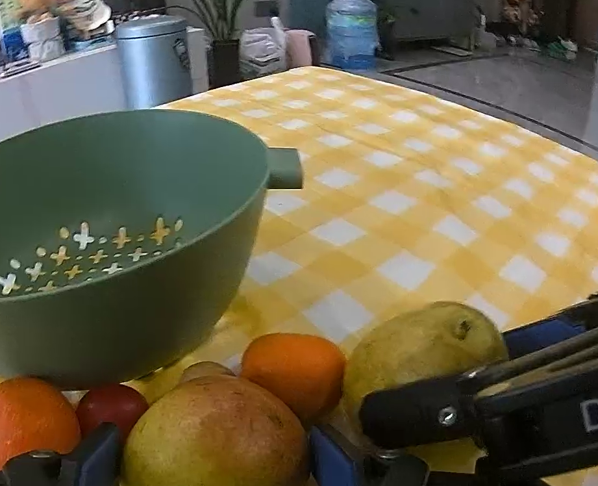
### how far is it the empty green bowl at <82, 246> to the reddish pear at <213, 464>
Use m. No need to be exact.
About 0.23 m apart.

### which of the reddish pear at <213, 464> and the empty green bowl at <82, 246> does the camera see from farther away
I think the empty green bowl.

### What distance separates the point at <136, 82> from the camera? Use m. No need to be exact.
Around 1.55 m.

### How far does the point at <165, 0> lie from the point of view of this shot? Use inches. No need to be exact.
Somewhere near 75 in.

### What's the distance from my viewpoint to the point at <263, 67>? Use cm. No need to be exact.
I'd say 216 cm.

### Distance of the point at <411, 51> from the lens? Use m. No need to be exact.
It's 3.06 m away.

